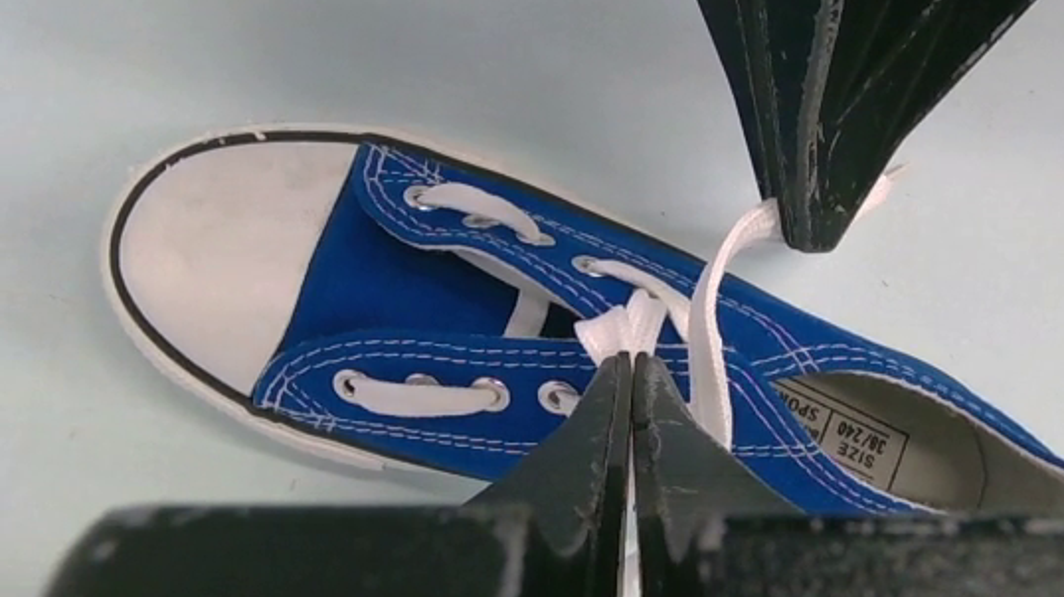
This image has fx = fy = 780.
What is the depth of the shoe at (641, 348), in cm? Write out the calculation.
True size ~ 22.2 cm
Endpoints: (106, 250), (1004, 415)
Size in pixels = sqrt((1004 - 106)**2 + (415 - 250)**2) = 913 px
Depth = focal length * true size / size in pixels = 780 * 22.2 / 913 = 19.0 cm
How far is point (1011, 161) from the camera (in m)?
0.272
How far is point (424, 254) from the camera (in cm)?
19.2
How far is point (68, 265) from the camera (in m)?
0.216
